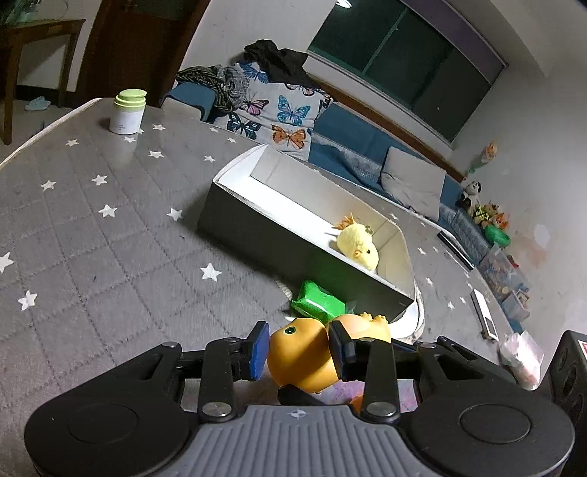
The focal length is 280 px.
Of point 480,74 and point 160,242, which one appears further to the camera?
point 480,74

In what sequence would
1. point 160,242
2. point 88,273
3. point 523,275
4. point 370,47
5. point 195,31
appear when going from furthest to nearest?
point 370,47
point 523,275
point 195,31
point 160,242
point 88,273

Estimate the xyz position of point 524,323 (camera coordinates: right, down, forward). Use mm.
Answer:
(1820, 629, 1583)

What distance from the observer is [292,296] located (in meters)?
0.327

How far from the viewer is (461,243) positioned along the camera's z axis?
2.063m

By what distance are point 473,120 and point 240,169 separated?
3309 mm

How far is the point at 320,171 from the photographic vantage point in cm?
69.8

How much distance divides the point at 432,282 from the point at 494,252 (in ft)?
5.976

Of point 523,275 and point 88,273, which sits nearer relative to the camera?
point 88,273

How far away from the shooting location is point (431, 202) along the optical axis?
211.4 cm

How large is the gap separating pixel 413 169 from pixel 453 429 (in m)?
2.276

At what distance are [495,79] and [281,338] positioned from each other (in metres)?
3.743

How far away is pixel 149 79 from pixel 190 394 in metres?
2.330

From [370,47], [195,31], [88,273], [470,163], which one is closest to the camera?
[88,273]

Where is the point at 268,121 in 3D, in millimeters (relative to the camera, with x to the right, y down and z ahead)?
(-149, -687, 1551)

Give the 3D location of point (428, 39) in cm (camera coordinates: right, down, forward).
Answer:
(135.6, -207.8, 210.7)

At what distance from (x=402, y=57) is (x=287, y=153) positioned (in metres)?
1.861

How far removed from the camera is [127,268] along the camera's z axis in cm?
24.4

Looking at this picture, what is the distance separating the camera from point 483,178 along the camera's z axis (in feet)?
7.615

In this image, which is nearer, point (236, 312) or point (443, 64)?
point (236, 312)

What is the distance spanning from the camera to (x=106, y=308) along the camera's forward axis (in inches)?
8.00

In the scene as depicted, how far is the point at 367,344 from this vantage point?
101 mm

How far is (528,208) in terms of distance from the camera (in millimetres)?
1802
